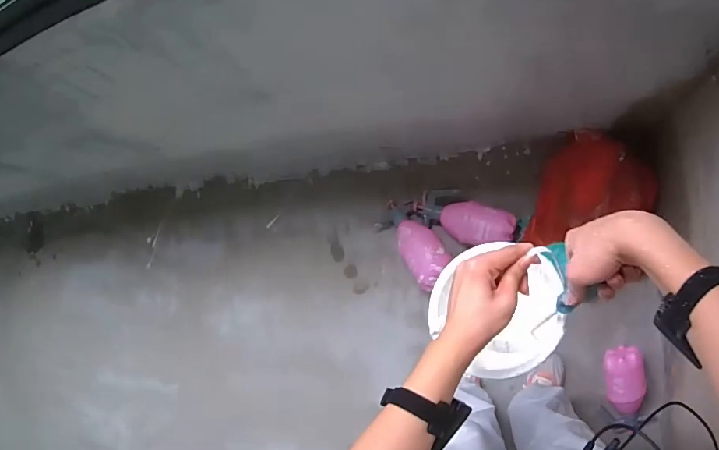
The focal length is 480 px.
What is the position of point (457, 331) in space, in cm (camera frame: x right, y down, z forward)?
(9.6, 10.8, 46.5)

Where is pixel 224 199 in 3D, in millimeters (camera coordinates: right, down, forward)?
(-527, -100, 1799)

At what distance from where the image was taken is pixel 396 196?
1.570 m

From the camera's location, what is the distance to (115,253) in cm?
192.7

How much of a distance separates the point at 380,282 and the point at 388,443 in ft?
3.777

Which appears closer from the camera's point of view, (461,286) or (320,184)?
(461,286)

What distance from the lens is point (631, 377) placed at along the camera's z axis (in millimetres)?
1202

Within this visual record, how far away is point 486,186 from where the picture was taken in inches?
59.68

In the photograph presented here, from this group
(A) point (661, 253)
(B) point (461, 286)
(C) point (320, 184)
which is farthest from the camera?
(C) point (320, 184)

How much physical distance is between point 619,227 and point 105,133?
130.2 cm

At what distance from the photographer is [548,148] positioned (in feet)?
4.882

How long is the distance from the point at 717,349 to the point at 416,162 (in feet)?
4.523

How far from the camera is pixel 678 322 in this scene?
12.11 inches

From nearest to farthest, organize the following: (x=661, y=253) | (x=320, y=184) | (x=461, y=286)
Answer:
(x=661, y=253)
(x=461, y=286)
(x=320, y=184)

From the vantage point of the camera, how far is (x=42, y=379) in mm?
2147

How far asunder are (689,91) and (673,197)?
0.332 metres

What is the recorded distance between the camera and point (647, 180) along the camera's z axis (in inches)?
47.13

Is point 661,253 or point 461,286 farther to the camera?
point 461,286

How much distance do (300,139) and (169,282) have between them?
87.9 centimetres

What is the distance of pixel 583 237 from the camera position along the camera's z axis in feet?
1.349

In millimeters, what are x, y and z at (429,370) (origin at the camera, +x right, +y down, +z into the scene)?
(67, 145, 456)

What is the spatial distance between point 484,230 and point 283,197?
0.752 metres
